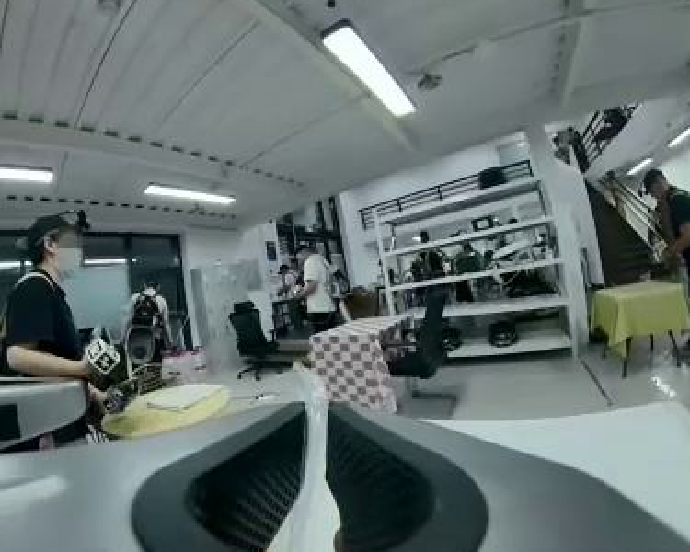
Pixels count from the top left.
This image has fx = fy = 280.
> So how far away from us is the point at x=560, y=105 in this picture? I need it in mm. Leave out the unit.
2632
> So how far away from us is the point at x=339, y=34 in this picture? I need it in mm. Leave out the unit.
1279
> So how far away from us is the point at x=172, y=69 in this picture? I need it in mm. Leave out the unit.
1544
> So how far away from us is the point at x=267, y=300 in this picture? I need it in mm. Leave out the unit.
5209
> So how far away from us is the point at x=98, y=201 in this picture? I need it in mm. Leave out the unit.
3086
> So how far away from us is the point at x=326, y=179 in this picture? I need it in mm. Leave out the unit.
4352
